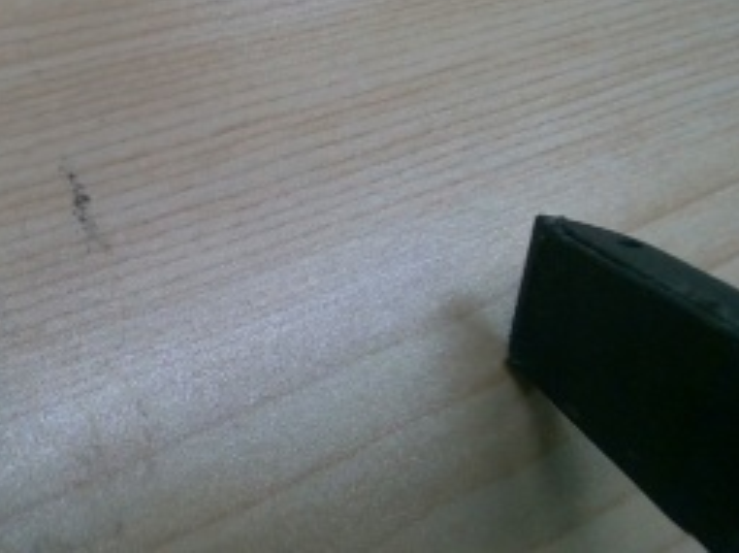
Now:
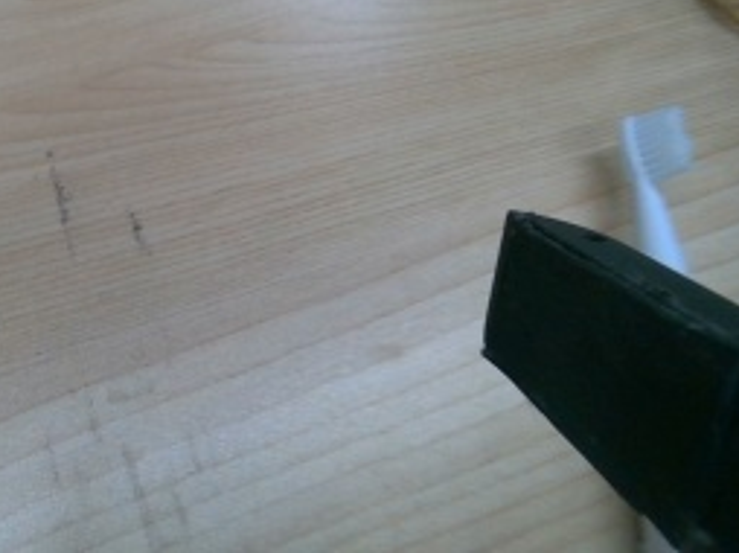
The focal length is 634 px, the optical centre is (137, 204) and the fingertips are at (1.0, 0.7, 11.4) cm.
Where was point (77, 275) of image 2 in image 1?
out of view
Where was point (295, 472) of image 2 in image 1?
out of view
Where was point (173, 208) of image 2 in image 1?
[144, 161]
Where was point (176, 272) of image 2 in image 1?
[156, 282]
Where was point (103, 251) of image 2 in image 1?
[18, 246]
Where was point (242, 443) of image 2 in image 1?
out of view
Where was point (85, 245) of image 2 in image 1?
out of view
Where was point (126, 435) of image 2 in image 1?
out of view
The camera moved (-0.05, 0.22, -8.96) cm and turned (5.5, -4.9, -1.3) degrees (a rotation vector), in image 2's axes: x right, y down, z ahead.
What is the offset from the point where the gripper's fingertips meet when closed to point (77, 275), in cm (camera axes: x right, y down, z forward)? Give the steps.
In image 1: out of view, so can't triangulate
Depth by eye ≈ 19.1 cm
Right of the camera = (x - centre x) × depth / focal length = (77 - 137) × 19.1 / 634 = -1.8 cm
Down from the camera = (y - centre y) × depth / focal length = (275 - 204) × 19.1 / 634 = 2.1 cm
Offset = (right, down, depth) - fingertips = (-1.8, 2.1, 19.1) - (1.0, 0.7, 11.4) = (-2.8, 1.4, 7.7) cm
Is that point where the fingertips would close? no
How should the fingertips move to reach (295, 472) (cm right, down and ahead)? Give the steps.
In image 1: out of view, so can't triangulate
Depth by eye ≈ 15.8 cm
Right of the camera = (x - centre x) × depth / focal length = (295 - 137) × 15.8 / 634 = 3.9 cm
Down from the camera = (y - centre y) × depth / focal length = (472 - 204) × 15.8 / 634 = 6.7 cm
Offset = (right, down, depth) - fingertips = (3.9, 6.7, 15.8) - (1.0, 0.7, 11.4) = (2.9, 6.0, 4.4) cm
Is that point where the fingertips would close? no
